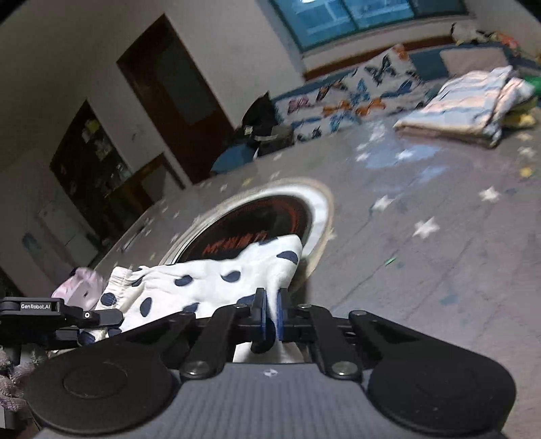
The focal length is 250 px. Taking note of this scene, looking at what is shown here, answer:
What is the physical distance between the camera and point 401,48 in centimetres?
124.5

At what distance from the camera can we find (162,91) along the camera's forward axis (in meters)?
2.35

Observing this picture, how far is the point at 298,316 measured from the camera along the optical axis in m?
0.10

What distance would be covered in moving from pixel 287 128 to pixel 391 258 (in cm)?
163.8

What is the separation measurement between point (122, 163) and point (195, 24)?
1.95 metres

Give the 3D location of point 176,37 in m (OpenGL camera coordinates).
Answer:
(-0.901, 1.900, -1.745)

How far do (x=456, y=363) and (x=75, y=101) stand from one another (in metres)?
4.14

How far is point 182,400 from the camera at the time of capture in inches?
1.79

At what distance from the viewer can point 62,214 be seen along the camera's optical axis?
3.34 m

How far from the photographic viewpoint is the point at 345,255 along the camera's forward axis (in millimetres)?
236

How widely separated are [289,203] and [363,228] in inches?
5.79

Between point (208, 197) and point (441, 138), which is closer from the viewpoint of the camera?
point (441, 138)

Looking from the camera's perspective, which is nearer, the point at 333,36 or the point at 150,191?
the point at 333,36

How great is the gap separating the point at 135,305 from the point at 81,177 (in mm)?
4469

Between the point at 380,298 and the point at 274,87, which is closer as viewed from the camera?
the point at 380,298

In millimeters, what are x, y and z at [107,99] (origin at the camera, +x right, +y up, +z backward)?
(-2028, 1684, -2316)

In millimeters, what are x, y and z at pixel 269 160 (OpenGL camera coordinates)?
(0, 178, -591)

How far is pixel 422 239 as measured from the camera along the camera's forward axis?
19.9 centimetres

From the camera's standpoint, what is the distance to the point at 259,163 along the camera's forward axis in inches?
24.09

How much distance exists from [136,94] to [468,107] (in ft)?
9.78

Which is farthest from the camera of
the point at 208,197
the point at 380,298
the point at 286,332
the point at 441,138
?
the point at 208,197

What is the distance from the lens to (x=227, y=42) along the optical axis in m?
1.69

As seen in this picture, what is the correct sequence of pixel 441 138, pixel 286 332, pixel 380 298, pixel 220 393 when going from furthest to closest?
pixel 441 138 → pixel 380 298 → pixel 286 332 → pixel 220 393
